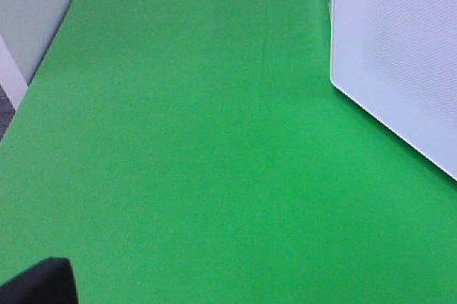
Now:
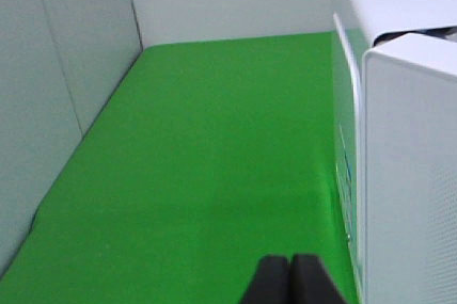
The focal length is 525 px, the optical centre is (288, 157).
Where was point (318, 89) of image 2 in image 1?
out of view
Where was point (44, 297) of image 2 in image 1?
[97, 33]
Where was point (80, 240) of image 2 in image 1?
out of view
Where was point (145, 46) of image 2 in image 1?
out of view
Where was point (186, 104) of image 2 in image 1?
out of view
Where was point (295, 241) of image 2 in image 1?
[290, 6]
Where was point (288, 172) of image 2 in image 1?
out of view
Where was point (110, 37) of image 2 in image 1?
out of view
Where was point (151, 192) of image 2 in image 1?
out of view
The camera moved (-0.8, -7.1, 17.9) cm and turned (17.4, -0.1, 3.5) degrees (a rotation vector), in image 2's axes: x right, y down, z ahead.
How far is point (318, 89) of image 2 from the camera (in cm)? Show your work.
Same point in image 1: out of view, so can't triangulate
Depth ≈ 89.6 cm
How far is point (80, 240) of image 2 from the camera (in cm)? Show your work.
Same point in image 1: out of view, so can't triangulate
Depth ≈ 60.8 cm
